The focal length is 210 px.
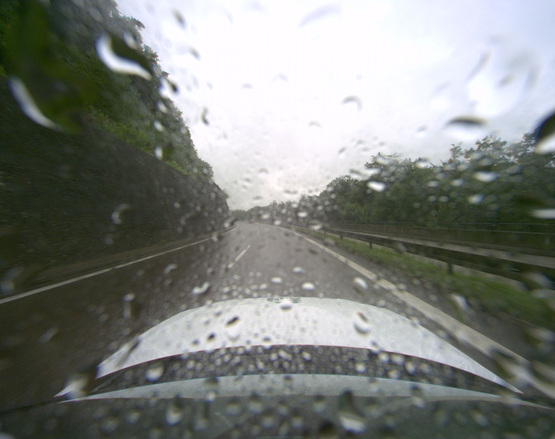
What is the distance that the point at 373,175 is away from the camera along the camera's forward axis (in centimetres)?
4098

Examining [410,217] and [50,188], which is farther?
[410,217]

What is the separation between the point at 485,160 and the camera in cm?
2635

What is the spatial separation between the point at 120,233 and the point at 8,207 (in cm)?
400

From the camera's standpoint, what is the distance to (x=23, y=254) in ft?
19.1

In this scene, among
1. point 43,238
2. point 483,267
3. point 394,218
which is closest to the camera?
point 483,267

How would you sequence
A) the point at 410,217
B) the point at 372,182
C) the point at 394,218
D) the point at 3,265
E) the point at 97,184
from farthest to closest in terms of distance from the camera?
the point at 372,182 → the point at 394,218 → the point at 410,217 → the point at 97,184 → the point at 3,265

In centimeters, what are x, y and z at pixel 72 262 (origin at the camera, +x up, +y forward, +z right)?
(-147, 710, -715)

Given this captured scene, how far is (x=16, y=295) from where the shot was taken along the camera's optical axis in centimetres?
453

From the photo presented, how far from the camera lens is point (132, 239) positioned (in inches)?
406

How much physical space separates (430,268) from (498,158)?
32.1 m

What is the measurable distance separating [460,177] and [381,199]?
1072 centimetres

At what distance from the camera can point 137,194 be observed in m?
11.9

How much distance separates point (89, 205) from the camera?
332 inches

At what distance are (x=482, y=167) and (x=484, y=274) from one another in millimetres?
27877

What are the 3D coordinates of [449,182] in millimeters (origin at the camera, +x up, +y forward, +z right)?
(3379, 20183, 16325)

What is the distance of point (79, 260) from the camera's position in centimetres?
737

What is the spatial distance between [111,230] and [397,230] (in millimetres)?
21010

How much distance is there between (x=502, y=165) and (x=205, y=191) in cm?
3542

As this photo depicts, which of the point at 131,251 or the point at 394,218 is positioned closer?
the point at 131,251

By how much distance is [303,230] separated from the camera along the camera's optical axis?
23340 millimetres

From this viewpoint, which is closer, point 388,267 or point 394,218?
point 388,267

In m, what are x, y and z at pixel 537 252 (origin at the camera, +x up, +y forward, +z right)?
(-1.39, 8.61, 10.63)
